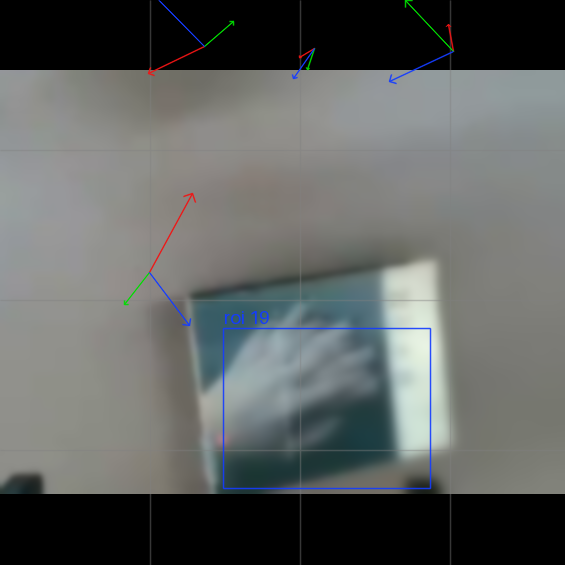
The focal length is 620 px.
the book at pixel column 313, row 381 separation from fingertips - 13.6 inches
